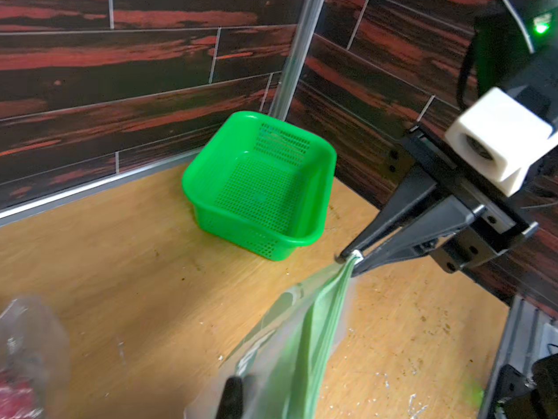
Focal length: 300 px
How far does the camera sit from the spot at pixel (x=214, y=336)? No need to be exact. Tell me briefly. 43 cm or so.
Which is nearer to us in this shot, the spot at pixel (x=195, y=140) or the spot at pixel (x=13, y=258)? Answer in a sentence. That would be the spot at pixel (x=13, y=258).
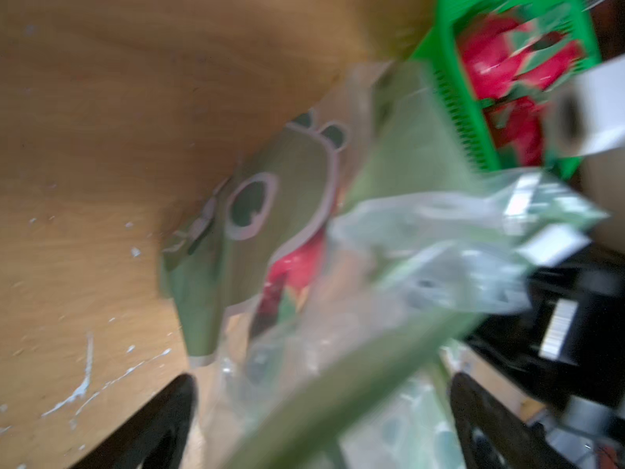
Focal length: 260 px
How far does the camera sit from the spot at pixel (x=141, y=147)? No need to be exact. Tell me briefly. 22 cm or so.
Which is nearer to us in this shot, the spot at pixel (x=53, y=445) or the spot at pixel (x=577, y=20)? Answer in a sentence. That would be the spot at pixel (x=53, y=445).
